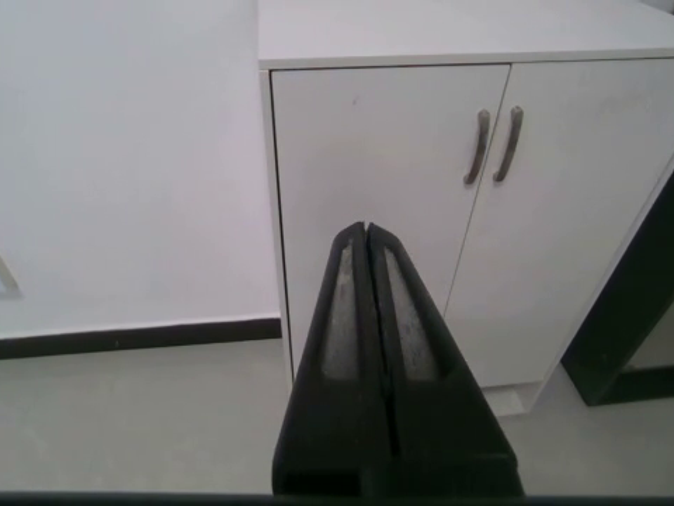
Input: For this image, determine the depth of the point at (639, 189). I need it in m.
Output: About 0.606 m
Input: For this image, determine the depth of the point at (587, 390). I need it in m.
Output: About 1.001 m
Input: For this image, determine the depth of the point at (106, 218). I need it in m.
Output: About 0.845 m
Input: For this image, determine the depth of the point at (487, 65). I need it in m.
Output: About 0.459 m
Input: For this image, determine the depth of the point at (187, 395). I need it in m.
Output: About 1.007 m
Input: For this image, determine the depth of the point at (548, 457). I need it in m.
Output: About 0.948 m
